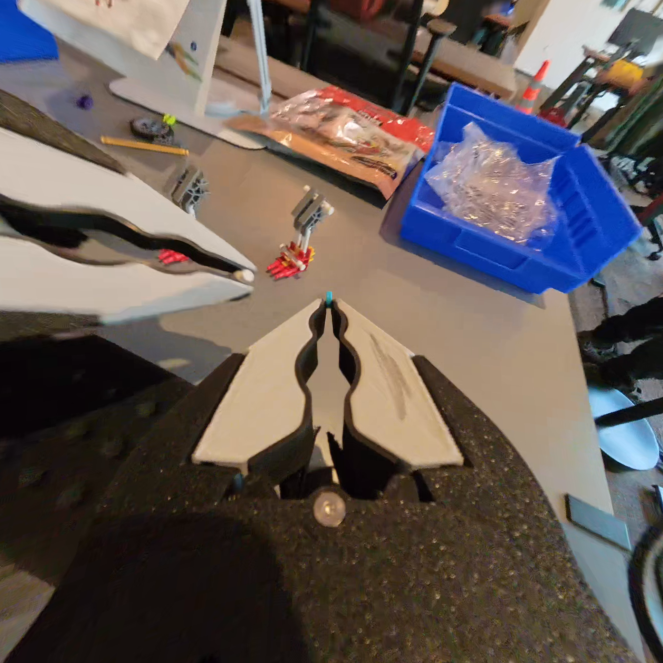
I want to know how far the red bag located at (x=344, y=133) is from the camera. The z-distance from the camera to the red bag located at (x=344, y=133) is 463 millimeters.
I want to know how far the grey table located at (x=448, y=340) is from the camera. The z-distance from the camera to the grey table located at (x=448, y=340) is 270 millimeters.
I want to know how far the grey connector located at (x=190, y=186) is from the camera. The z-distance from the camera to the grey connector located at (x=190, y=186) is 207 millimeters.
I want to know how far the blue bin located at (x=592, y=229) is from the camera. The z-distance from the camera to the blue bin located at (x=592, y=229) is 308 millimeters.
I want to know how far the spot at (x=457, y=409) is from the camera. The z-distance from the camera to the spot at (x=457, y=409) is 77 millimeters.
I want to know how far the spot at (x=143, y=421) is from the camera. The z-distance from the camera to the spot at (x=143, y=421) is 155 millimeters.
